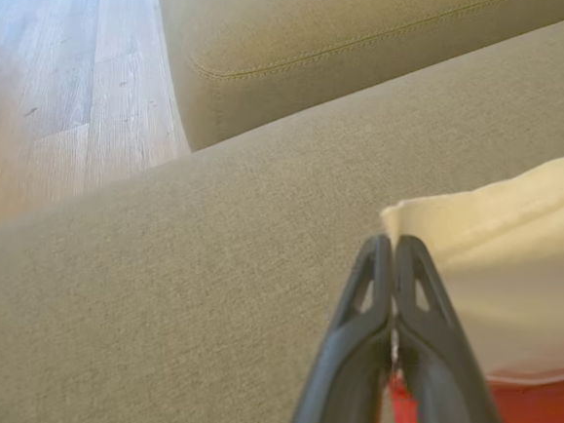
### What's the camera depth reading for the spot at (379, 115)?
33 cm

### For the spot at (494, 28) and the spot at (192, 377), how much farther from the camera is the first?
29 cm

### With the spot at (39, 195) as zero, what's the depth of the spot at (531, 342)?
-93 cm

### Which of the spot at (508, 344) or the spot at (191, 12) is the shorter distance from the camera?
the spot at (508, 344)

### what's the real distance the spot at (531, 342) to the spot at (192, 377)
15 cm

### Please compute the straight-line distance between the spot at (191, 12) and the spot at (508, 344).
61 cm

